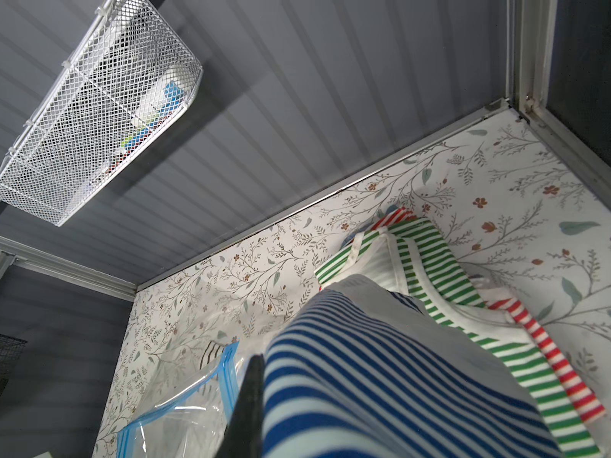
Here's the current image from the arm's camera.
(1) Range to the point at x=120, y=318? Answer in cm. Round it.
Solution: 83 cm.
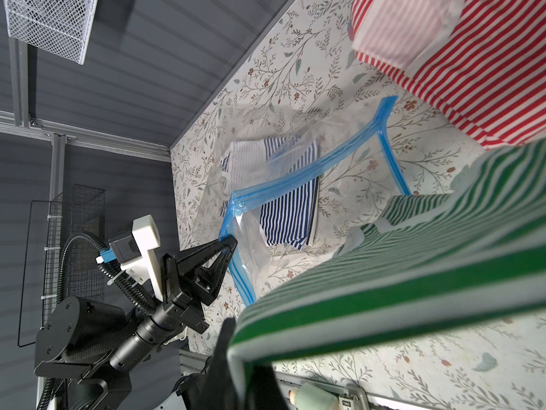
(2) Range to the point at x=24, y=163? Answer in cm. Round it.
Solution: 59 cm.
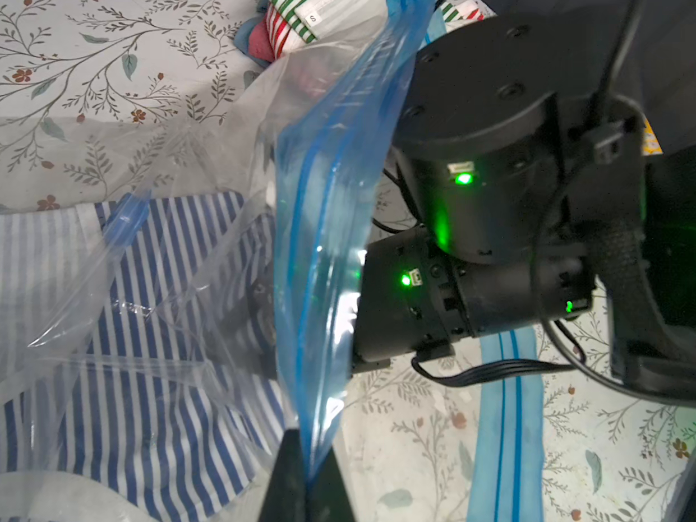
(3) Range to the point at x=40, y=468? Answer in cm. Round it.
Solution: 21 cm.
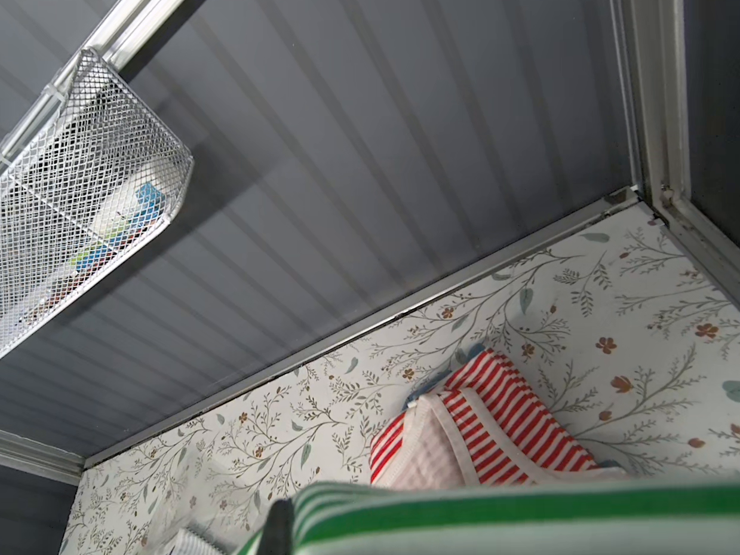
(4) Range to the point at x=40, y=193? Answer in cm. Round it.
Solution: 35 cm.
